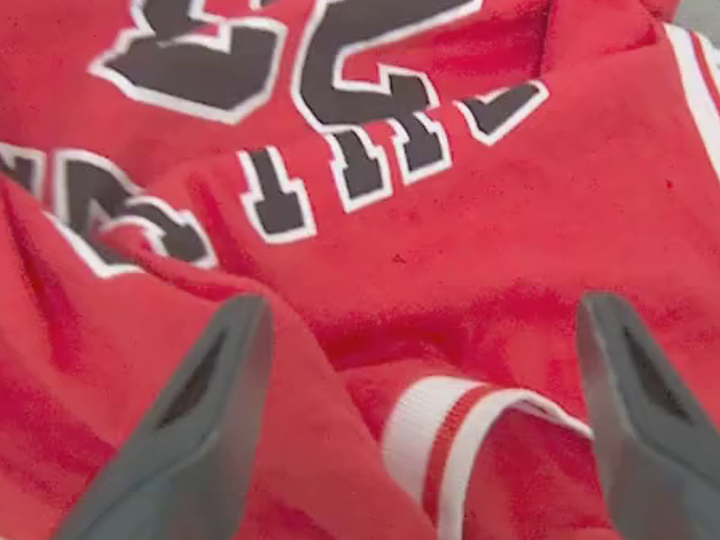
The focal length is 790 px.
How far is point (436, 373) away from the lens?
15.9 cm

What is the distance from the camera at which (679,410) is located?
80mm

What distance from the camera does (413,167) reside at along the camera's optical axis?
171 millimetres

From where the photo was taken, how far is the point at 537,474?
162 mm

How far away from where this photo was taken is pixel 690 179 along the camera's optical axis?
0.196 metres

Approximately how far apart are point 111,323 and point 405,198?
0.210 ft

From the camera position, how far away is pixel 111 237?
0.149 m

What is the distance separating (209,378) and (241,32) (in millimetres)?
117

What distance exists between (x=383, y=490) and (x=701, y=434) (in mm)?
66

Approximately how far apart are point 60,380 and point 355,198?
0.211 feet

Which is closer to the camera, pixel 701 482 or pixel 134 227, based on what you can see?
pixel 701 482

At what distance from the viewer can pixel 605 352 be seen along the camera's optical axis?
0.089 metres

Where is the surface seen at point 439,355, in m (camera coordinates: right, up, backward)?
(0.016, -0.018, -0.168)

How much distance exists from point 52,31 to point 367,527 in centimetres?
12.2

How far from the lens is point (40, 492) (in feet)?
0.447

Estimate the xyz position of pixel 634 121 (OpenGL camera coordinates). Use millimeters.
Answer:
(68, 37, -192)

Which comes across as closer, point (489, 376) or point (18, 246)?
point (18, 246)

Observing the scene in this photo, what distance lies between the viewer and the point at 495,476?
0.157m

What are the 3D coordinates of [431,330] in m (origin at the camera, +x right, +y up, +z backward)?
(0.015, -0.012, -0.166)

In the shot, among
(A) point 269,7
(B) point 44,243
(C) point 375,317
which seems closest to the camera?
(B) point 44,243

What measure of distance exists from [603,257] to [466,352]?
40 mm

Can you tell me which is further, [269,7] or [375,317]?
[269,7]

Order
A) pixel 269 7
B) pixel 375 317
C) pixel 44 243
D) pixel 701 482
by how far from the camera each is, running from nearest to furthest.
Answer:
pixel 701 482 < pixel 44 243 < pixel 375 317 < pixel 269 7
